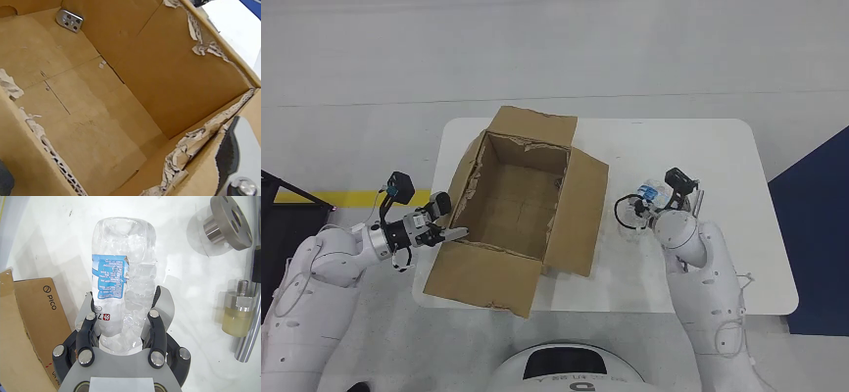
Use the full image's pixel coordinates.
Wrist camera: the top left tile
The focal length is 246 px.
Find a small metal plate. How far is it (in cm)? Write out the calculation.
Location: (69, 21)
Opposite edges: (56, 15), (81, 26)
Span in pixels = √((81 - 56)² + (26 - 15)²) = 27 px
Physical span ≈ 4.6 cm
Depth = focal length × physical span / span in pixels = 246 × 4.6 / 27 = 41.9 cm
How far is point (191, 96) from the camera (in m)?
0.342
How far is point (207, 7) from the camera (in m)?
0.656
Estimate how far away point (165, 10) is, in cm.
32.2
